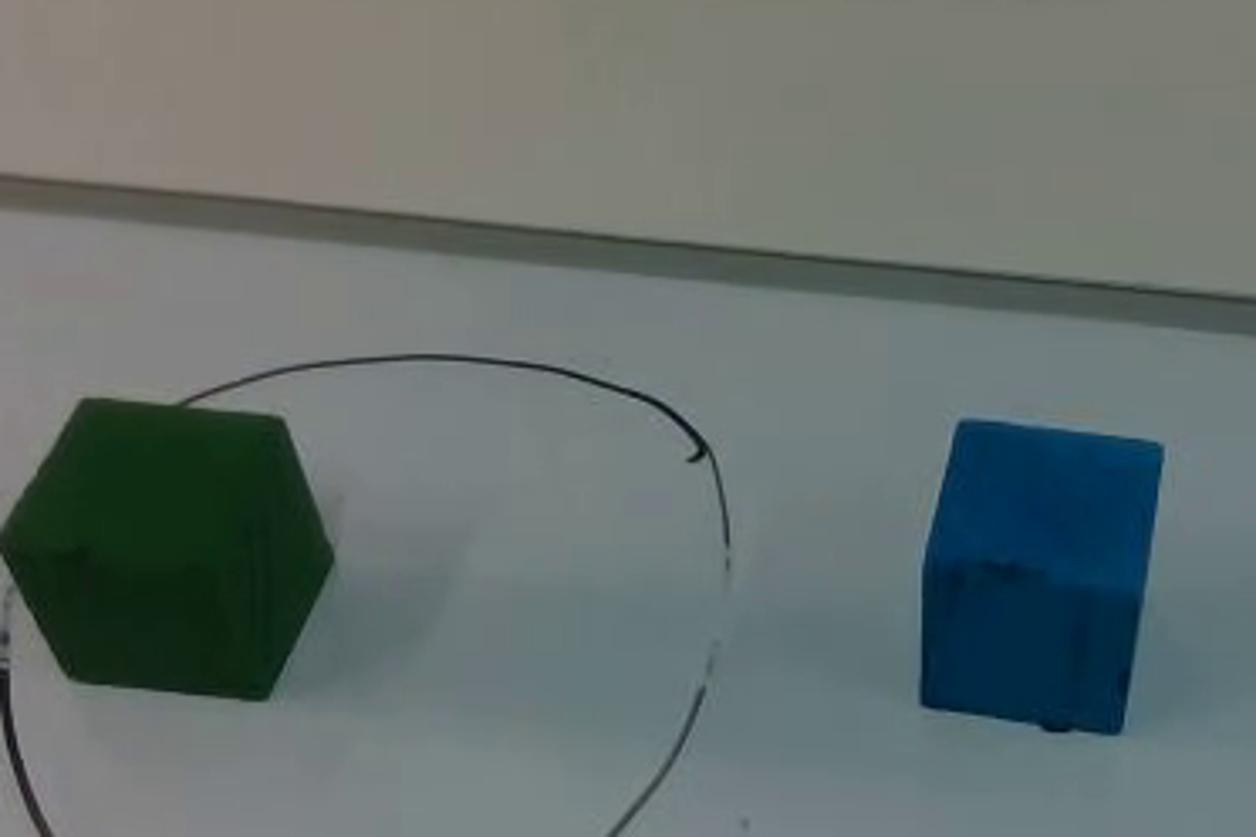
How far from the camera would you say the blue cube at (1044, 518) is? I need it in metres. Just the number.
0.466
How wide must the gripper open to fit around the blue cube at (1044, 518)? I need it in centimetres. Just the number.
4.9
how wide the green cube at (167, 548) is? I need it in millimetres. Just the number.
75
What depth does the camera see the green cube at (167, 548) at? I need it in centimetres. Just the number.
46.0
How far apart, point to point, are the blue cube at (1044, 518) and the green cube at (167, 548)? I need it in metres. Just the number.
0.196
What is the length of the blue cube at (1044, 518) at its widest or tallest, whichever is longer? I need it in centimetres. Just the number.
7.0
